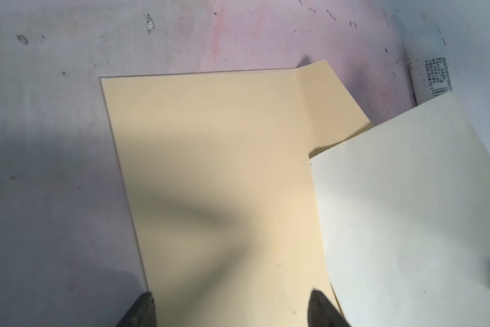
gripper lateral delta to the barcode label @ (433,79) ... 17.2 cm right.
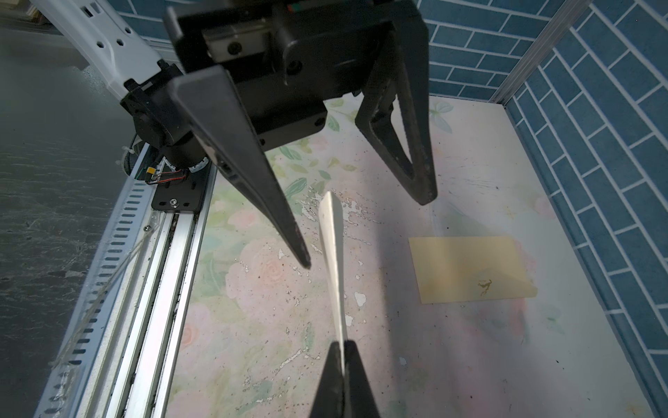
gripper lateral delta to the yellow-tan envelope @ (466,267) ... 23.3 cm right.
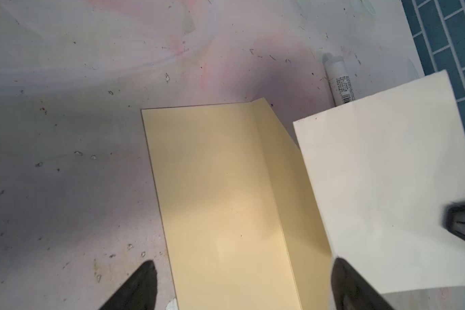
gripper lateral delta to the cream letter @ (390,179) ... 10.3 cm right.
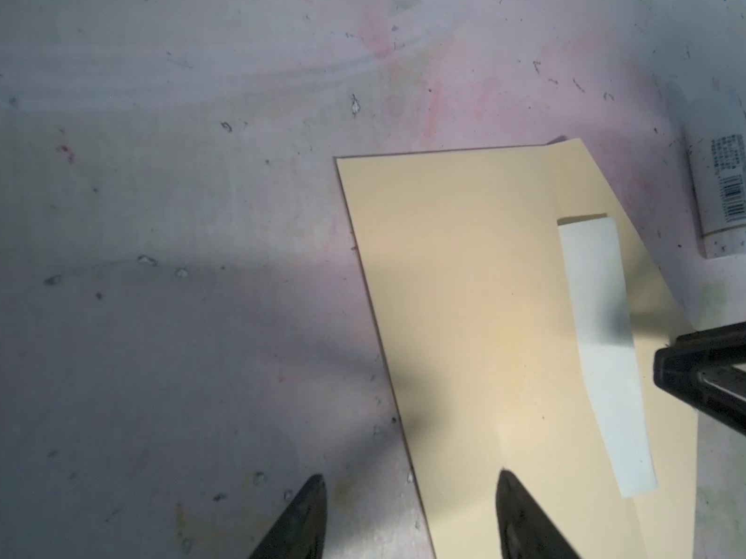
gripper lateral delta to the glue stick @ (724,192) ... 19.9 cm right.
